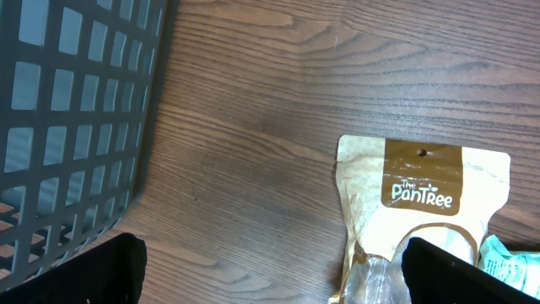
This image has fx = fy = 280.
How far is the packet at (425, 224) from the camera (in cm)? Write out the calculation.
Actual span ≈ 13.1 cm
Edges: (344, 219), (486, 228)
Span in pixels = √((486 - 344)² + (228 - 219)²) = 142 px
Distance from the camera = focal length × actual span / span in pixels = 280 × 13.1 / 142 = 25.8 cm
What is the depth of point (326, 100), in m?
0.280
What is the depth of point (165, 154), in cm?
32.2
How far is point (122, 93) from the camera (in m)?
0.229
